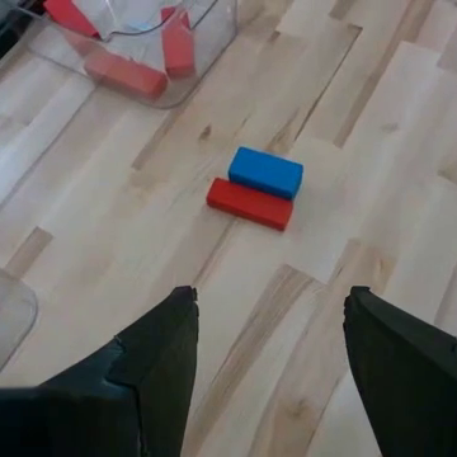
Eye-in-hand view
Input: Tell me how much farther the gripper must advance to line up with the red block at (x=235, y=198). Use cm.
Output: 25.7 cm.
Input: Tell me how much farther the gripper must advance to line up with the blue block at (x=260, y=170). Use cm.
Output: 25.9 cm.
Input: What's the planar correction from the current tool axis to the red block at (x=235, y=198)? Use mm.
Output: It's 10 mm to the left and 41 mm down in the gripper's frame.
